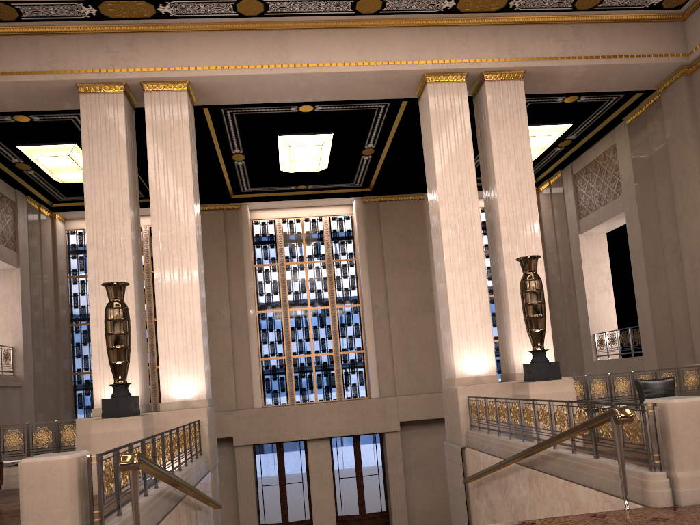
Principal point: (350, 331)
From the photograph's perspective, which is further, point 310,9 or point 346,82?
point 346,82

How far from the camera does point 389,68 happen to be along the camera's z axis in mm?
10177

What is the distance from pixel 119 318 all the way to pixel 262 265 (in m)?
9.23

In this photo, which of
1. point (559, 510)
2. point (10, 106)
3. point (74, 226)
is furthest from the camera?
point (74, 226)

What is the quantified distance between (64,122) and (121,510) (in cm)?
922

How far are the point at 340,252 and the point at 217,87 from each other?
7711mm

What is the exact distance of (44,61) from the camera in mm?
9626

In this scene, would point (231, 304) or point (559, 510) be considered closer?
point (559, 510)

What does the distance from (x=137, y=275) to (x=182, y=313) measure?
1.07 metres

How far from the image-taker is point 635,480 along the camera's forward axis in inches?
192

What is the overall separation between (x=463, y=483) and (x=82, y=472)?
6.48 m

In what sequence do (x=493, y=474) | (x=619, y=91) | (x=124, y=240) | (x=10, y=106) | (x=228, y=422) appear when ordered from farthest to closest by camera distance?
(x=228, y=422) → (x=619, y=91) → (x=10, y=106) → (x=124, y=240) → (x=493, y=474)

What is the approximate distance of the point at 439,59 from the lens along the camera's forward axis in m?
10.3

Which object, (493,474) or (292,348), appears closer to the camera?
(493,474)

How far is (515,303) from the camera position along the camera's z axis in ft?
33.4

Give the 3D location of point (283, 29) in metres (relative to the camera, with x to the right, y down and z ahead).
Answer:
(-1.11, -5.05, 10.06)

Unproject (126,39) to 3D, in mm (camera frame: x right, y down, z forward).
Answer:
(-3626, -4739, 9785)

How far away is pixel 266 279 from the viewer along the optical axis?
677 inches

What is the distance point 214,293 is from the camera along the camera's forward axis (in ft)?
53.7

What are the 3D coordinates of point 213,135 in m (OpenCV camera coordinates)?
(-2.82, -4.05, 12.46)

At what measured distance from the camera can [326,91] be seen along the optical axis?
10.7 metres

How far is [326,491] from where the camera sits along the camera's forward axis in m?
16.0

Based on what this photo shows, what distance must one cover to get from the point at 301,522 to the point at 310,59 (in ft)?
37.7
